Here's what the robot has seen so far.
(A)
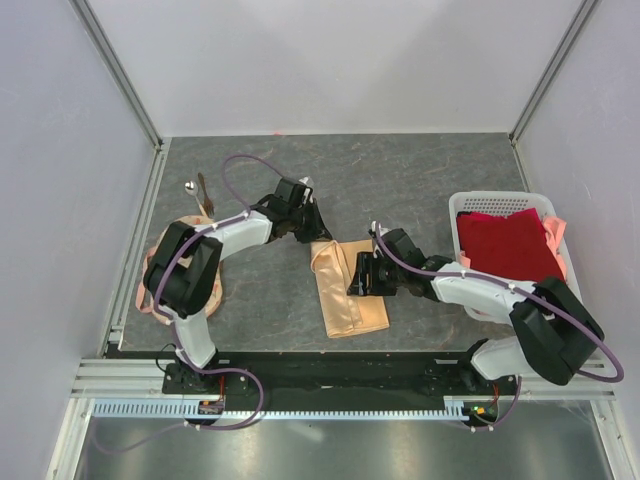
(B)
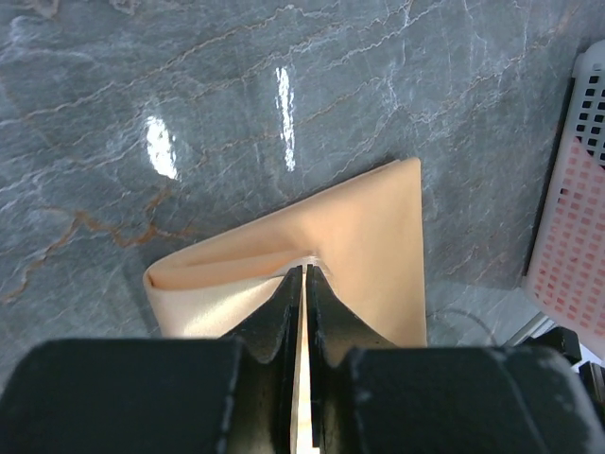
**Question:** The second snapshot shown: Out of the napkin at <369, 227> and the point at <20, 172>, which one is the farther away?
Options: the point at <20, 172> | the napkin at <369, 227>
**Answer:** the napkin at <369, 227>

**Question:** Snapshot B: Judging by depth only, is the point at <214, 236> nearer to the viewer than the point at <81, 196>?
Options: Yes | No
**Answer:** No

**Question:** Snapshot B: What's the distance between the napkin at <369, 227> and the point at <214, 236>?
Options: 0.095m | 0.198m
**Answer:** 0.095m

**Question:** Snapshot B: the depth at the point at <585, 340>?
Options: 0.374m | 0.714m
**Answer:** 0.374m

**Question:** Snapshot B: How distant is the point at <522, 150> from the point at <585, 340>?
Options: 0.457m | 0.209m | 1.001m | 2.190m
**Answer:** 0.209m

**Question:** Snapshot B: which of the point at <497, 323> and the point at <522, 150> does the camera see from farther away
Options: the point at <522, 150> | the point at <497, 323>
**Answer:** the point at <497, 323>

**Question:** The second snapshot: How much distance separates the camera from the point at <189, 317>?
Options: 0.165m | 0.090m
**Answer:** 0.165m

